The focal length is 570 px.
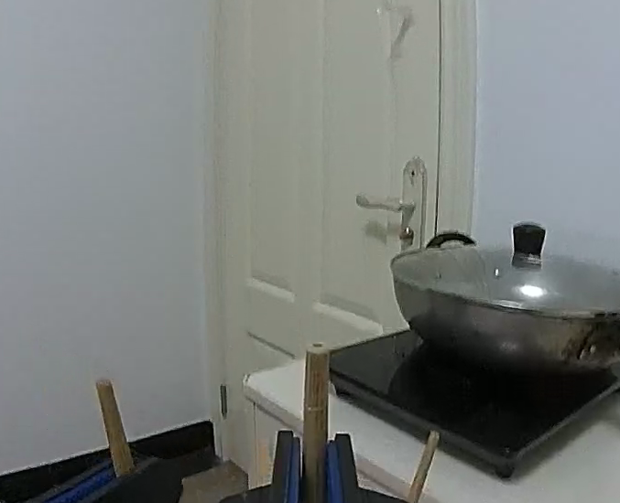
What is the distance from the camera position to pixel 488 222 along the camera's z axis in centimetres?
94.4

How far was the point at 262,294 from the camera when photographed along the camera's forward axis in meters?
1.533

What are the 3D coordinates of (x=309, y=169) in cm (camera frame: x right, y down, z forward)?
(-0.2, -19.2, 131.8)

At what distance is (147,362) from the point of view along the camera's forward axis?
1.709 m

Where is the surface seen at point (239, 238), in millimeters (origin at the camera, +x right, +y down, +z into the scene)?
(-199, -39, 1602)

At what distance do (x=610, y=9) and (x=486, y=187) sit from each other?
0.375m

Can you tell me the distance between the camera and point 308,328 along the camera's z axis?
4.545 ft

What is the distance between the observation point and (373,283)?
118.8cm

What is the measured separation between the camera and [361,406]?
1.971 feet

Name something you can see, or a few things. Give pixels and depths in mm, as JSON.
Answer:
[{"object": "cream door", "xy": [340, 125], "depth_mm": 1217}, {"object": "black cooktop", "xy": [486, 400], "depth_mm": 526}, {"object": "lidded wok", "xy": [523, 308], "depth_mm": 488}]

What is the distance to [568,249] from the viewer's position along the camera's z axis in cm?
82.3

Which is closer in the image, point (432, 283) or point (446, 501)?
point (446, 501)

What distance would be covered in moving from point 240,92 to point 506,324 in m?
1.198

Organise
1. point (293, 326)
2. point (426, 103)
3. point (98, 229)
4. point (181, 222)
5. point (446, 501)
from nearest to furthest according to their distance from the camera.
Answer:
point (446, 501) < point (426, 103) < point (293, 326) < point (98, 229) < point (181, 222)

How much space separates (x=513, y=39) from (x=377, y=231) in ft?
1.573

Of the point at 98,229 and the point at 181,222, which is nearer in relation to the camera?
the point at 98,229

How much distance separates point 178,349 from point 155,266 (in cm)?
28.6

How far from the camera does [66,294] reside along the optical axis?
5.022 ft
